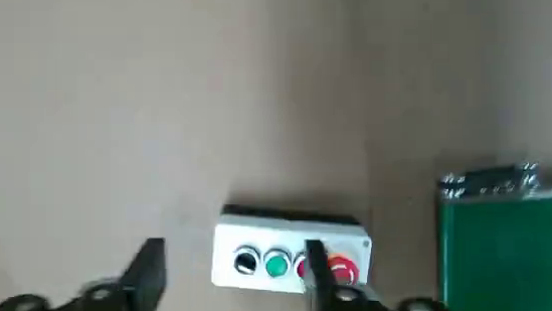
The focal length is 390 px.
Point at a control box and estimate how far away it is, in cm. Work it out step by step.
Location: (291, 250)
Edge pixels: (213, 243), (370, 258)
Apparent size = √((370 − 213)² + (258 − 243)²) = 158 px
Real size ≈ 17.0 cm
Distance = focal length × real size / apparent size = 390 × 17.0 / 158 = 42.0 cm
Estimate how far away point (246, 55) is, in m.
0.462
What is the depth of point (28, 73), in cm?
46.6
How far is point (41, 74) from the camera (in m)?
0.466
